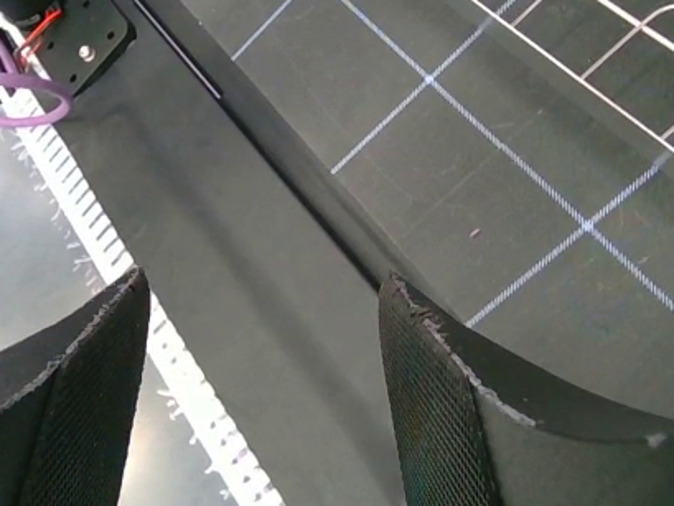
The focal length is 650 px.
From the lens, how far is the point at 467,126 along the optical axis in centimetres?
33.0

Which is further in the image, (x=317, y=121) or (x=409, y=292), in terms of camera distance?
(x=317, y=121)

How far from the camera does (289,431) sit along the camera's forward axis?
33.7cm

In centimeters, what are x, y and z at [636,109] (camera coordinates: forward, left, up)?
(30.1, -13.5, 6.5)

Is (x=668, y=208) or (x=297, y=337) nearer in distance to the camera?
(x=668, y=208)

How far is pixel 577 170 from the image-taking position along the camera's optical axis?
308 millimetres

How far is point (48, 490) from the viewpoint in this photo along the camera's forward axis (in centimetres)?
8.1

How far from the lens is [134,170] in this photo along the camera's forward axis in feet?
1.32

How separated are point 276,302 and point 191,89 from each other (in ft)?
0.49

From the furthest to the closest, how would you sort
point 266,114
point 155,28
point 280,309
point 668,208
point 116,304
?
point 155,28
point 266,114
point 280,309
point 668,208
point 116,304

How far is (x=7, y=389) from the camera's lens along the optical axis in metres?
0.08

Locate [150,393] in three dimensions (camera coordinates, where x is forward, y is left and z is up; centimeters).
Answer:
(37.2, 10.8, -8.1)

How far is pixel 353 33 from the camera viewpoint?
0.36m

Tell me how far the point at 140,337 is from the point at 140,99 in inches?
12.17

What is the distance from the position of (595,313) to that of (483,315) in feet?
0.16

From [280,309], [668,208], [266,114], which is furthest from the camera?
[266,114]

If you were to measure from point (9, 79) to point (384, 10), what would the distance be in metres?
0.23

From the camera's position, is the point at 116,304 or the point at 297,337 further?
the point at 297,337

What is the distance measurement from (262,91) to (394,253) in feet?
0.42

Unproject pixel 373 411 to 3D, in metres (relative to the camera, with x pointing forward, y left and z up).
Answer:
(0.324, -0.017, -0.077)

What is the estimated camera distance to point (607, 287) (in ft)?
0.97

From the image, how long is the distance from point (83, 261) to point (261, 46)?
17.8 cm

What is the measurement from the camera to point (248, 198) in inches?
14.50
